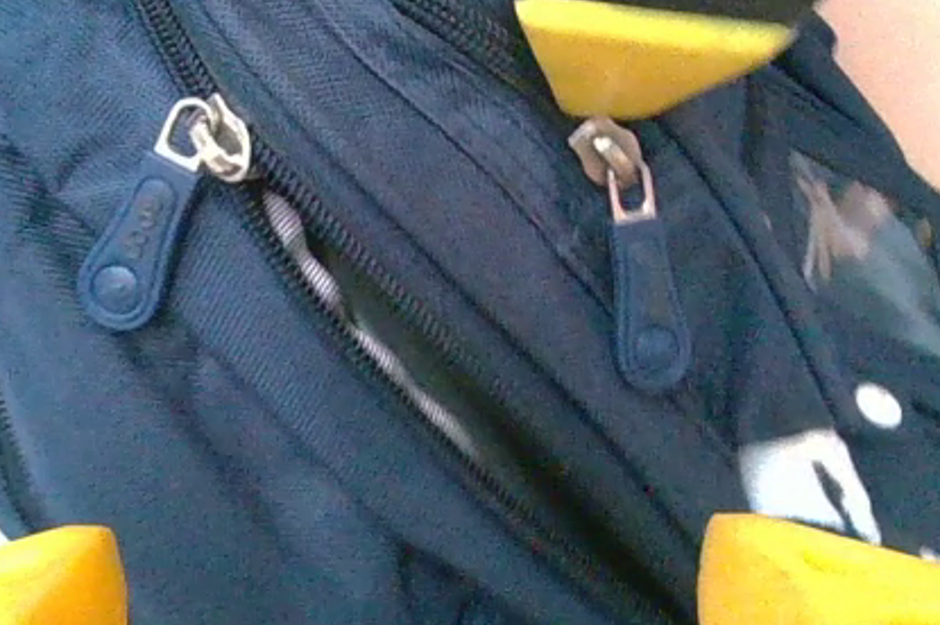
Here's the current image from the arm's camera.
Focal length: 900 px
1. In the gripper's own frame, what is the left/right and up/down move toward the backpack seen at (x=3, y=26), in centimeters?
7.0 cm to the left; 3.6 cm up
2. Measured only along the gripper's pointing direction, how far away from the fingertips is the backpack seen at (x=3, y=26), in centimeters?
~8.9 cm
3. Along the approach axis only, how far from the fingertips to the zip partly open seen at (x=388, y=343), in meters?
~0.061 m
